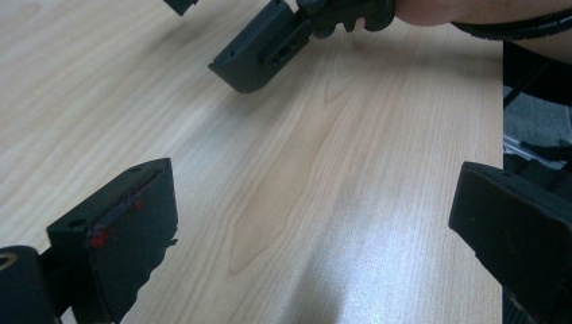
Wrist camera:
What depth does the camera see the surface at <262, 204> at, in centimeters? around 15.6 centimeters
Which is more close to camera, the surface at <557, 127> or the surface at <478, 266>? the surface at <478, 266>
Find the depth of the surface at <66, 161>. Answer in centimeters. around 15.2 centimeters
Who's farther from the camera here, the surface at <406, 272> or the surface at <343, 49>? the surface at <343, 49>
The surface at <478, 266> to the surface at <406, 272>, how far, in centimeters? around 4.2 centimeters
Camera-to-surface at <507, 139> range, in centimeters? around 102.9 centimeters
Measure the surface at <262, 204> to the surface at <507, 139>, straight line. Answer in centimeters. around 118.7 centimeters
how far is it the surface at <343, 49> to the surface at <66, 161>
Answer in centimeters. around 21.2 centimeters
